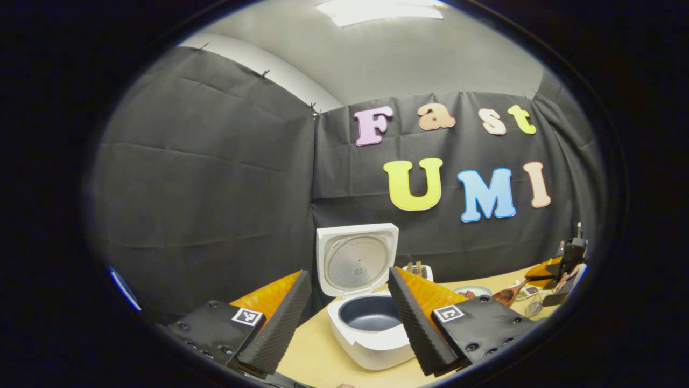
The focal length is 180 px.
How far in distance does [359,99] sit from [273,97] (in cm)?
256.5

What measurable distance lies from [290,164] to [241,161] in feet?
1.271

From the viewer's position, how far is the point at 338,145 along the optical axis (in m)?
1.265

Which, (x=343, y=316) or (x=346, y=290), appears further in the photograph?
(x=346, y=290)

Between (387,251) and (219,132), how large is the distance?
3.116 feet

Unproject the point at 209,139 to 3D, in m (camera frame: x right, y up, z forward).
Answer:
(-0.636, 0.306, 0.576)

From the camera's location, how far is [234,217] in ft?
2.315

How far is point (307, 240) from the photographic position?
3.807 ft

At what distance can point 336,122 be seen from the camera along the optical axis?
131.9 cm

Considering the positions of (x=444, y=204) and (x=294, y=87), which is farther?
(x=294, y=87)

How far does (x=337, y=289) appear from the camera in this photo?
492 mm

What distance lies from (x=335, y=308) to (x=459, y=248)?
0.750 metres

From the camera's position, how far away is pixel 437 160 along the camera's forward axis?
2.899 ft

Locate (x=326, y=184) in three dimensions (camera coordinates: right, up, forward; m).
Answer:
(-0.136, 0.105, 1.233)

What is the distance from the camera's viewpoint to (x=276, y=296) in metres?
0.095

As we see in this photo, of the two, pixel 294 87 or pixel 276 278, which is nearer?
pixel 276 278

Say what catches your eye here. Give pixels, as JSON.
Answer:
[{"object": "spoon", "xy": [508, 295]}, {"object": "rice cooker", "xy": [371, 334]}]

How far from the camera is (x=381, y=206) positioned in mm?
1013
